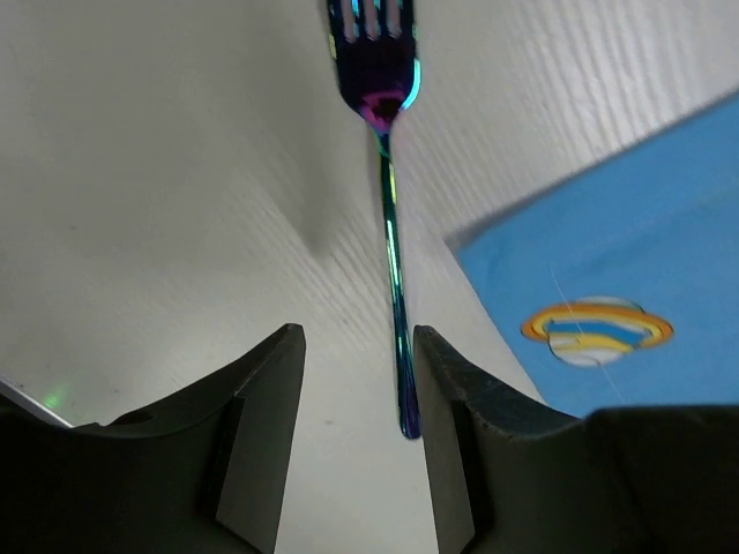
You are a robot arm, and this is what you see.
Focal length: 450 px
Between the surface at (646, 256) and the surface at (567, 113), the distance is 6.4 centimeters.
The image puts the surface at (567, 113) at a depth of 13.7 centimeters.
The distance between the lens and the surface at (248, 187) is 15.4 centimeters.
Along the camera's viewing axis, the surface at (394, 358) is 19.6 centimeters out.
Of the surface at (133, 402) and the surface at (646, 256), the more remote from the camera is the surface at (133, 402).
